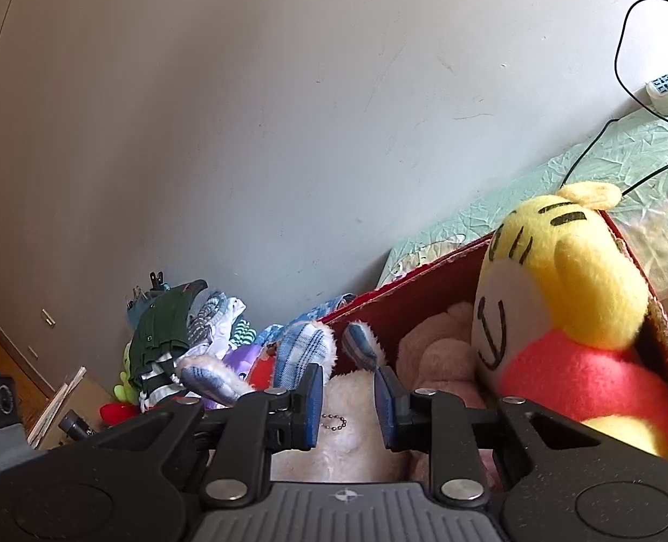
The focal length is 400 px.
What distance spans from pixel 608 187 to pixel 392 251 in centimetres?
57.3

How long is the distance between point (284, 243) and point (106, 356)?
1052 mm

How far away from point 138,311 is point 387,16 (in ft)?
3.183

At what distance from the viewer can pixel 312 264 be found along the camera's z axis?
83.1 centimetres

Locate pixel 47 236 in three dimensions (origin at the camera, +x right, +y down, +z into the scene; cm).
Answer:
(-96.0, -11.5, 109.7)

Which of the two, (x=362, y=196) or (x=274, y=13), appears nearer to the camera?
(x=274, y=13)

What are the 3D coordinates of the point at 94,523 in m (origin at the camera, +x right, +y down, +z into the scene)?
(-0.035, 0.036, 0.042)

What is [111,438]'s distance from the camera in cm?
6.6

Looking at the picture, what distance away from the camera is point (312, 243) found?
0.802 m

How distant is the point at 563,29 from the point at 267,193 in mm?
606

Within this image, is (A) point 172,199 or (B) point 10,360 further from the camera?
(B) point 10,360

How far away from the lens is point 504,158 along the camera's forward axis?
0.595m

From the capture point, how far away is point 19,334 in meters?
1.714

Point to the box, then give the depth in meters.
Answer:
[428, 275], 0.262 meters

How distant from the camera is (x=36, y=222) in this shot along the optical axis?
3.556ft

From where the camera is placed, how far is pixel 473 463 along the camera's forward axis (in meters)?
0.062

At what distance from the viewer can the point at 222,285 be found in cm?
94.6

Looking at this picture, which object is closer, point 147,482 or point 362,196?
point 147,482
